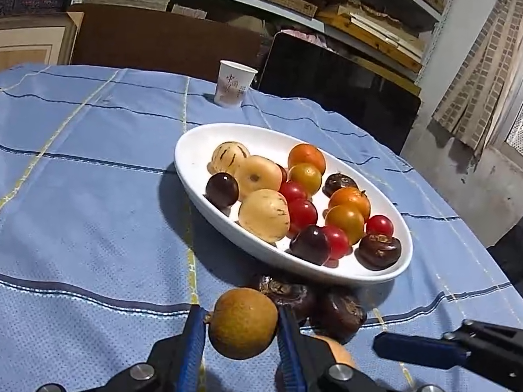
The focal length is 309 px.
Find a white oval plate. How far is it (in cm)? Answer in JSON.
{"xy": [194, 145], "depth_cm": 30.3}
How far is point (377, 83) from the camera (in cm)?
139.4
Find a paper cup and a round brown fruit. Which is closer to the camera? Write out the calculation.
Paper cup: at (235, 83), depth ≈ 51.5 cm
Round brown fruit: at (243, 331), depth ≈ 11.2 cm
Depths: 11.2 < 51.5
Closer: round brown fruit
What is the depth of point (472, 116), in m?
1.145
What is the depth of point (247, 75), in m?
0.510
